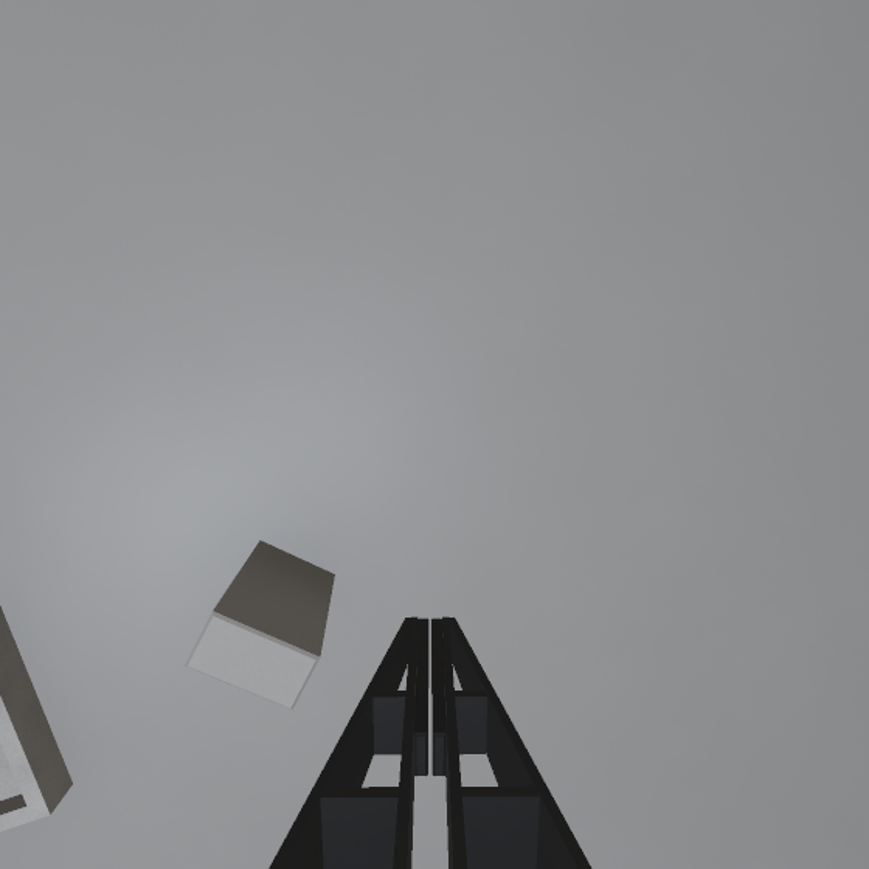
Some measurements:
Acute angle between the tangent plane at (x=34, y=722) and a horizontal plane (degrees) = 90
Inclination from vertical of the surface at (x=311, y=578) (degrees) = 0
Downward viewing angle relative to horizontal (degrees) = 81
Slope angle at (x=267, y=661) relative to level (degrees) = 0
